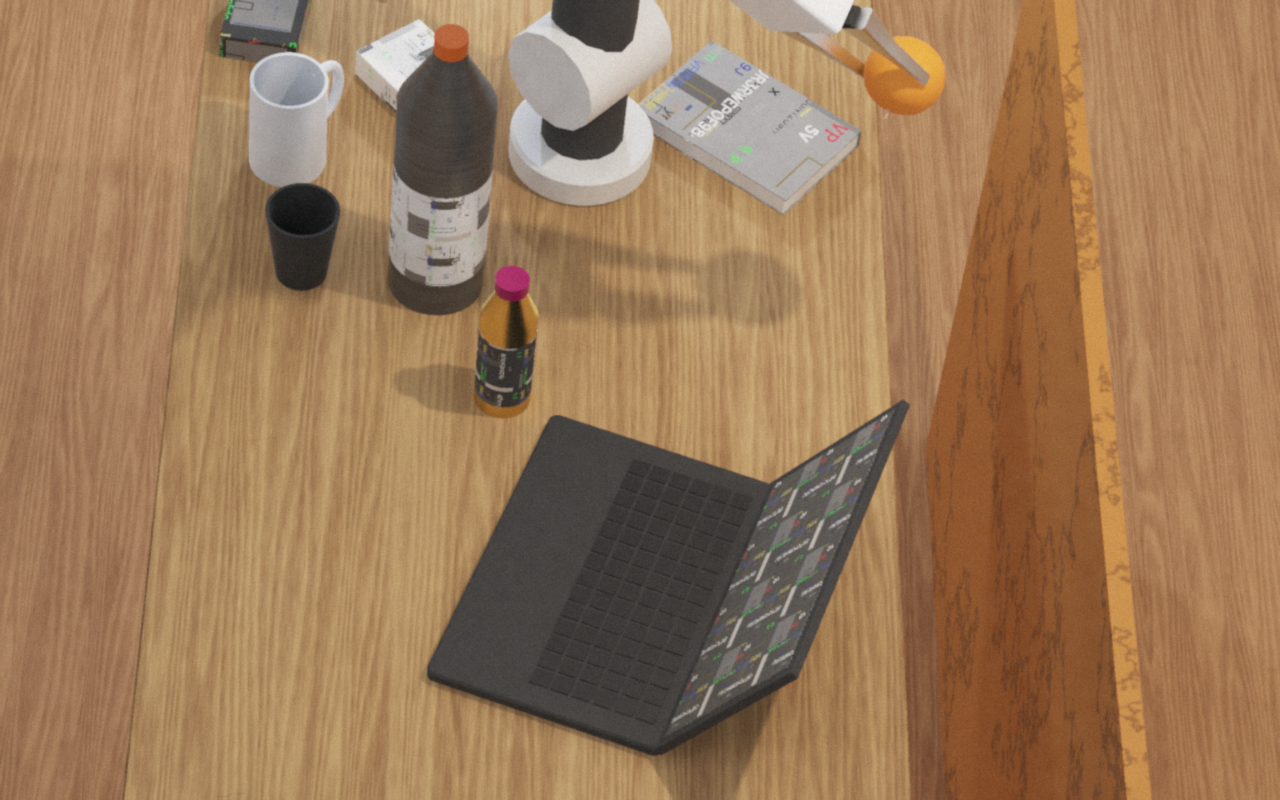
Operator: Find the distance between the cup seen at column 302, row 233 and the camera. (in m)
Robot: 3.59
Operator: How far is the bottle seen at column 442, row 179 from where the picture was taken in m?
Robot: 3.43
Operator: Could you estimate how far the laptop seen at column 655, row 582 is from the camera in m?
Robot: 3.38
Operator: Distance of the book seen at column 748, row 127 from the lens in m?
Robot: 3.73
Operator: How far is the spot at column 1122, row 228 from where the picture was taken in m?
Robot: 4.73
